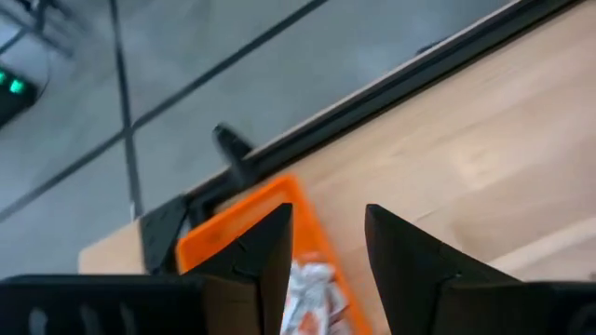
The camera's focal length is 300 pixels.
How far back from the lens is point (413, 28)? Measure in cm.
about 106.6 centimetres

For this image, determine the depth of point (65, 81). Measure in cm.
about 197.8 centimetres

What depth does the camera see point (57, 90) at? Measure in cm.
about 197.4 centimetres

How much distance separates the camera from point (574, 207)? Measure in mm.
about 213 millimetres

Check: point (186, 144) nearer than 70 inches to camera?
yep

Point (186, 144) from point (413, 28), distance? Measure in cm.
about 102.7 centimetres

